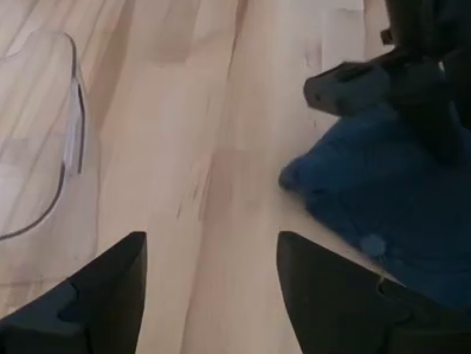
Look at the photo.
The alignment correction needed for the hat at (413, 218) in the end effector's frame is 16 centimeters right and 6 centimeters down.
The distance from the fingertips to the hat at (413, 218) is 23 centimeters.
